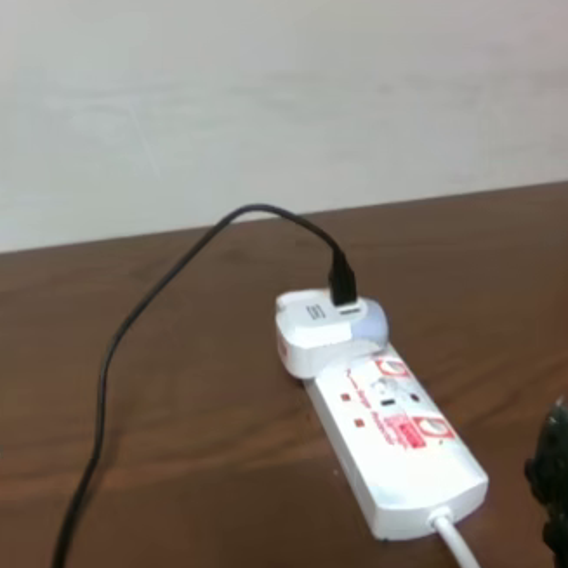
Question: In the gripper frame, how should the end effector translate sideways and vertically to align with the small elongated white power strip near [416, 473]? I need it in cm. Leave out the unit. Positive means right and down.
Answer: (9.0, 14.0)

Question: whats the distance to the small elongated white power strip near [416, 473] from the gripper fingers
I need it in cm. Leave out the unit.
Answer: 22.0

